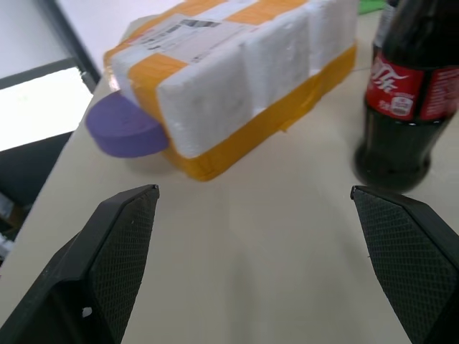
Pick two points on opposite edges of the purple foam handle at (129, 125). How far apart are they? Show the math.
Physical size ≈ 5.0 cm
Opposite edges: (108, 154), (142, 110)
Size in pixels = √((142 - 108)² + (154 - 110)²) = 56 px
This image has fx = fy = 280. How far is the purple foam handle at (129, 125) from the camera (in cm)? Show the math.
Depth = focal length × physical size / size in pixels = 280 × 5.0 / 56 = 25.0 cm
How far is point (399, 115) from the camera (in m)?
0.167
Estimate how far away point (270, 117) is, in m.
0.277
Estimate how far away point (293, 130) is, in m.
0.289
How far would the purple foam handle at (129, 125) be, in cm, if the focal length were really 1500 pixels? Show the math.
Depth = focal length × physical size / size in pixels = 1500 × 5.0 / 56 = 133.9 cm
